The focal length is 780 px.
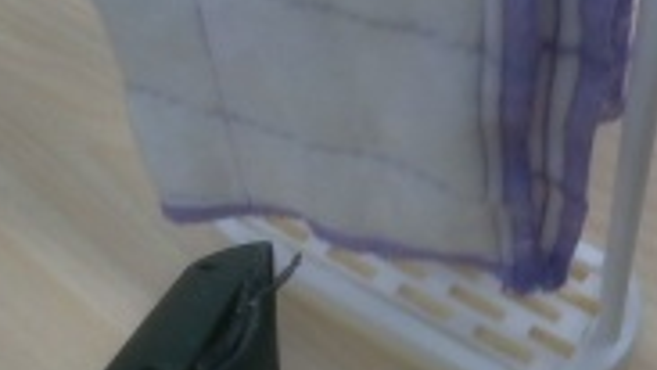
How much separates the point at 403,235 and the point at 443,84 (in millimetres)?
55

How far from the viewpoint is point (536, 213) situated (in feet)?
0.611

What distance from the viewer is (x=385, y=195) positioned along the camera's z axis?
20.3cm

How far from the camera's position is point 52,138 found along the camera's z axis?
14.81 inches

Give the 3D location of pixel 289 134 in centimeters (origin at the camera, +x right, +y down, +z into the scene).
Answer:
(-1.0, -1.3, 20.7)

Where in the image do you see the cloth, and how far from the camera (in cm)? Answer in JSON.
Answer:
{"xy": [339, 12], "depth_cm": 17.4}

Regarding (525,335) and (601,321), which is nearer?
(601,321)

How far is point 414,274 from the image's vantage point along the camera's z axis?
0.273 metres

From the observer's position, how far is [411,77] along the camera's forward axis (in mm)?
173

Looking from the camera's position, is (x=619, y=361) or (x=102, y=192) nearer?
(x=619, y=361)

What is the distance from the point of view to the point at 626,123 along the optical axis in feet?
0.515

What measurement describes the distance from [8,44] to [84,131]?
8.6 cm

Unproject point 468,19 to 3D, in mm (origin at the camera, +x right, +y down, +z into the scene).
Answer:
(28, -33, 157)

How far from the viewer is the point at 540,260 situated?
202 millimetres

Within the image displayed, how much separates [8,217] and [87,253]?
0.046 m

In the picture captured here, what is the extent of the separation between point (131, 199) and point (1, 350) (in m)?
0.078

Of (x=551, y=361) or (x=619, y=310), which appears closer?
(x=619, y=310)

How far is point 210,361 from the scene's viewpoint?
2.95 inches
